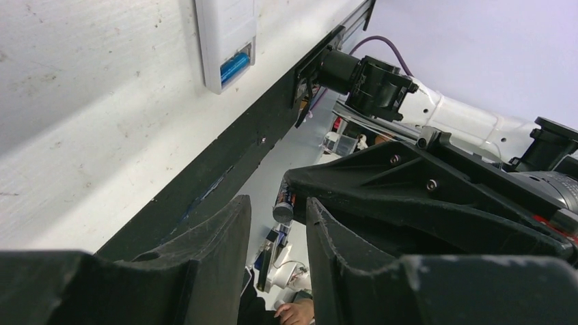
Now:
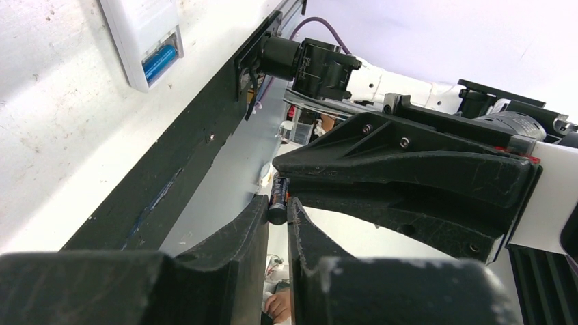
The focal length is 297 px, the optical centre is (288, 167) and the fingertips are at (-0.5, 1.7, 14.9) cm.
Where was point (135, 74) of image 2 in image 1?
[212, 76]
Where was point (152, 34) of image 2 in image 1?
[233, 43]
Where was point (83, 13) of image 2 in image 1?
[181, 22]
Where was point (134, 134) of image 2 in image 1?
[200, 130]
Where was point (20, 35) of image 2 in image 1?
[134, 38]
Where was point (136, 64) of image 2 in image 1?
[215, 68]
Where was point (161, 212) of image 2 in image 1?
[209, 204]
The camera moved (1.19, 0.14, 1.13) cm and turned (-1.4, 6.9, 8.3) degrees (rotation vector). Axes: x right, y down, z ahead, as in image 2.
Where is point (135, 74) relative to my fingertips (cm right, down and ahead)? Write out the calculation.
Match in image 1: (212, 76)
Lens distortion: small, but the shift is too small to rely on once the turn is undone
Estimated depth ≈ 19.9 cm
Right of the camera ≈ -10.4 cm
Down from the camera ≈ -6.3 cm
Offset = (right, down, depth) - fingertips = (-10.4, -6.3, 19.9) - (-0.5, 1.7, 14.9) = (-9.9, -8.0, 5.0) cm
Between the fingers? no
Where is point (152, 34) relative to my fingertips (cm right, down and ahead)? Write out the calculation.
Match in image 1: (233, 43)
Lens distortion: small, but the shift is too small to rely on once the turn is undone
Estimated depth ≈ 19.3 cm
Right of the camera ≈ -9.0 cm
Down from the camera ≈ -8.8 cm
Offset = (right, down, depth) - fingertips = (-9.0, -8.8, 19.3) - (-0.5, 1.7, 14.9) = (-8.5, -10.5, 4.4) cm
Between the fingers? no
